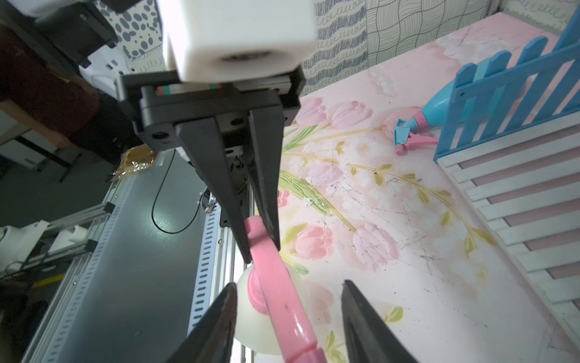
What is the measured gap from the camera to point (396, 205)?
35.5 centimetres

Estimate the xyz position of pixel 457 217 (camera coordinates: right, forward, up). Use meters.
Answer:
(0.263, 0.313, -0.057)

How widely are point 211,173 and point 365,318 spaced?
88mm

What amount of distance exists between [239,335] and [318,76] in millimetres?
653

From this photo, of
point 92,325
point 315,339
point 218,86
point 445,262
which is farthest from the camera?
point 92,325

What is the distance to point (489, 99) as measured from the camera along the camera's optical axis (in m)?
0.280

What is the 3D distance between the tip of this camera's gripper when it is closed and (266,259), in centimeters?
1.9

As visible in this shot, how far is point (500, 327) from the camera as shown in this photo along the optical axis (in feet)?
0.785

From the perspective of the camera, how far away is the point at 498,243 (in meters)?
0.272

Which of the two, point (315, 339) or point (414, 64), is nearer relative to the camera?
point (315, 339)

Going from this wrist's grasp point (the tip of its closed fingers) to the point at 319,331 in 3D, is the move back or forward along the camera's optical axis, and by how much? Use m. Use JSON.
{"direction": "forward", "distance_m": 0.204}

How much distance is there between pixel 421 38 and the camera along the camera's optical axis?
599 mm

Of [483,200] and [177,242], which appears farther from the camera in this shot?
[177,242]

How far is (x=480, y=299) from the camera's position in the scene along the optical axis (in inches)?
10.12

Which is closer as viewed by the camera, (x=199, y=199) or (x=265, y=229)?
(x=265, y=229)

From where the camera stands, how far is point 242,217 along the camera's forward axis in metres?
0.113

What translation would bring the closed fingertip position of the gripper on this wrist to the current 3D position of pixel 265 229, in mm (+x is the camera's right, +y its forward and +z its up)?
(-14, 29, 21)

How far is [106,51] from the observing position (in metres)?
0.315

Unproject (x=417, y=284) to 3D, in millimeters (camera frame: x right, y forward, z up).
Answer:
(185, 288, -142)

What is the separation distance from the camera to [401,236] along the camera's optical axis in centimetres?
32.8

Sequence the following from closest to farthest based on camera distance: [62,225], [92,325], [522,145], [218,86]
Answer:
1. [218,86]
2. [522,145]
3. [92,325]
4. [62,225]

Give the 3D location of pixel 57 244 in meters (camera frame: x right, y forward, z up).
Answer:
(-0.672, 0.592, -0.185)

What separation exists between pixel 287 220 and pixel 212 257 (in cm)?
17.7

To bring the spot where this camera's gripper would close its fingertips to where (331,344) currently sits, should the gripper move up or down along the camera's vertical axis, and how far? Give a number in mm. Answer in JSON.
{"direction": "down", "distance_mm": 170}

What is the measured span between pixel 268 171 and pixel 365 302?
73 mm

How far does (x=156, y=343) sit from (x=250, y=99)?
18.60 inches

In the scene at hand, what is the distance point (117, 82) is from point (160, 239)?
51.6 cm
